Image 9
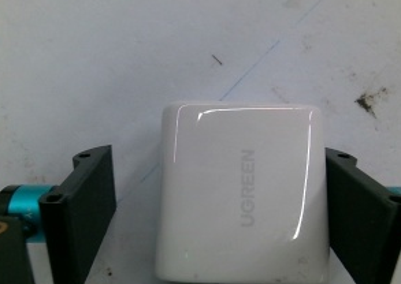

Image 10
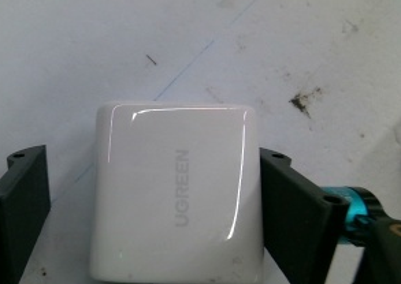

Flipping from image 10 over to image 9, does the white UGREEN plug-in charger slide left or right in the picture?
right
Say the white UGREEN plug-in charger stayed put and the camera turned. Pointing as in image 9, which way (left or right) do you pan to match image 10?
right
